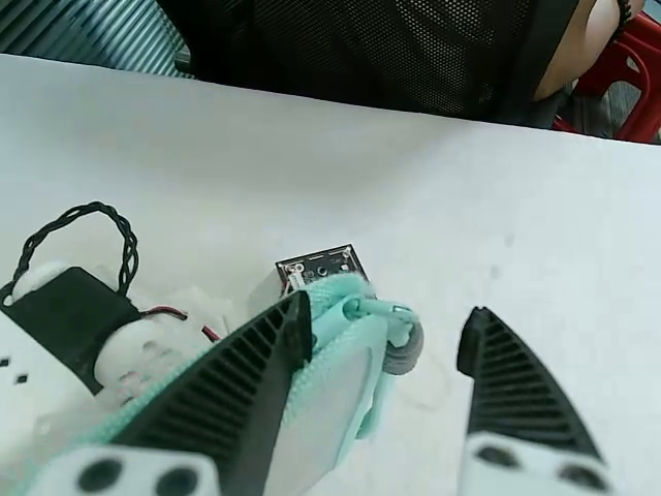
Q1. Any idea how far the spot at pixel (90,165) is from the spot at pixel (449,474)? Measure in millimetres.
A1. 313 millimetres

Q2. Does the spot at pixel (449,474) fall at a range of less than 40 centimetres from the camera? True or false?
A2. true

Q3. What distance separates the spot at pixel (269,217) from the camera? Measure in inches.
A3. 12.6 inches

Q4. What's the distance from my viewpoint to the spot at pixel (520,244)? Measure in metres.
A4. 0.310 metres

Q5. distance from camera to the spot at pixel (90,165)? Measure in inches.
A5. 13.2 inches

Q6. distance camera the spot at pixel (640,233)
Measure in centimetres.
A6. 31.1 centimetres

